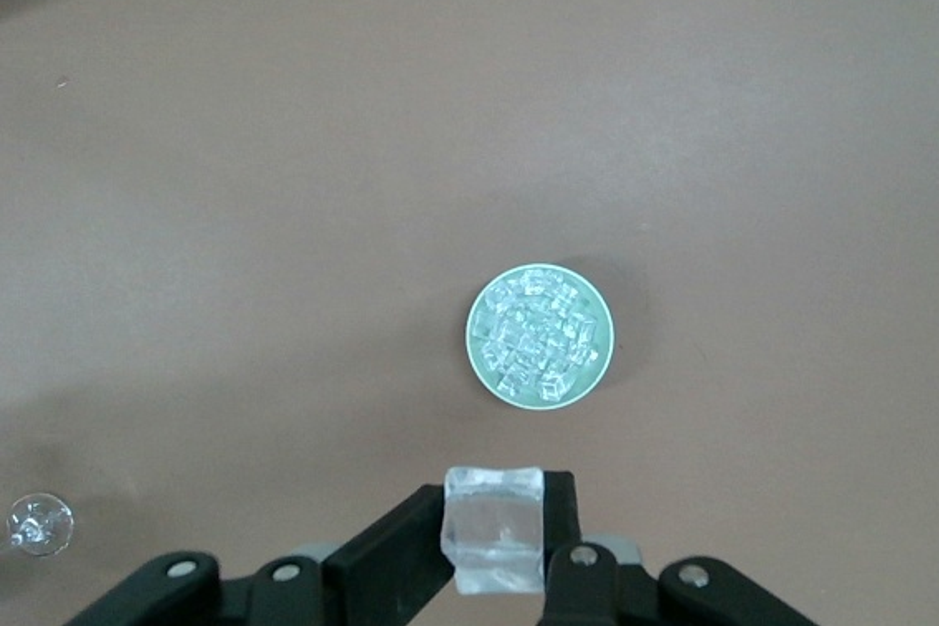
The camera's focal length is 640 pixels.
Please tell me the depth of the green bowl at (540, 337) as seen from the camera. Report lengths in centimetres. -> about 60.1 centimetres
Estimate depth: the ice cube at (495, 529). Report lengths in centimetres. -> about 13.5 centimetres
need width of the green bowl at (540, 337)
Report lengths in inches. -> about 5.3 inches
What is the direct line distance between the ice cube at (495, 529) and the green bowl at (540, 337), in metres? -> about 0.467 metres
